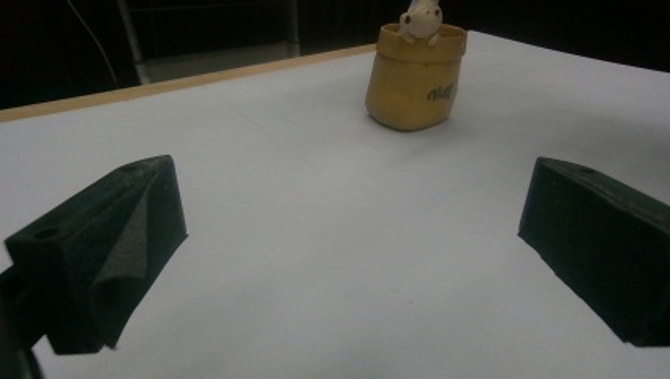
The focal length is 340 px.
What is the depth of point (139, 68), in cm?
142.4
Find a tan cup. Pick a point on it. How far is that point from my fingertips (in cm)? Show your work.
Where the fingertips would meet: at (350, 175), depth: about 10.8 cm
Tan cup: at (413, 86), depth: about 28.0 cm
Forward = object depth - fingertip depth = 28.0 - 10.8 = 17.2 cm
Right of the fingertips: about 5.9 cm
Down from the fingertips: about -8.1 cm
Straight-line distance = sqrt(forward^2 + right^2 + down^2) = sqrt(17.2^2 + 5.9^2 + (-8.1)^2) = 19.9 cm
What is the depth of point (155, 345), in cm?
14.0
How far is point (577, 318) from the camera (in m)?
0.156
